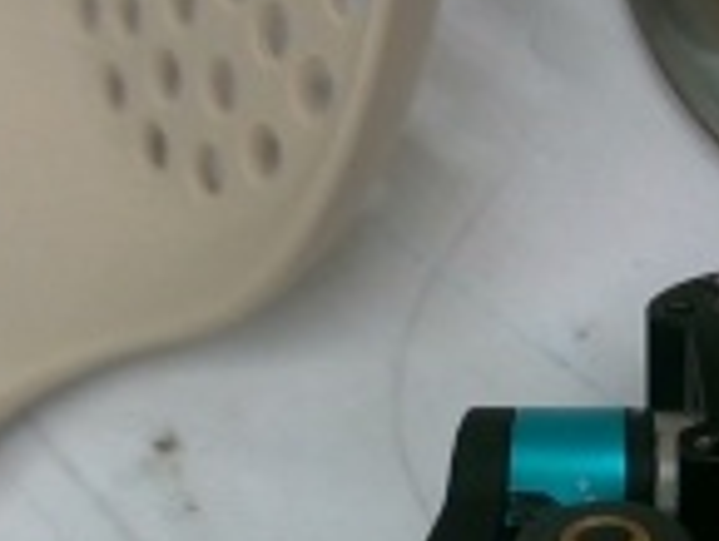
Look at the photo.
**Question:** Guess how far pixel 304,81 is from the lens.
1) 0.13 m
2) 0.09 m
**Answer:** 1)

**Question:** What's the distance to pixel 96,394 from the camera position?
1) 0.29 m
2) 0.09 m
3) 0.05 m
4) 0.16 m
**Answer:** 4)

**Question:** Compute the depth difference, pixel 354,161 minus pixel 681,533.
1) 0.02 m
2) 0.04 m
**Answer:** 2)

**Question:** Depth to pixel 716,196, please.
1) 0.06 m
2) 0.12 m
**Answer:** 2)

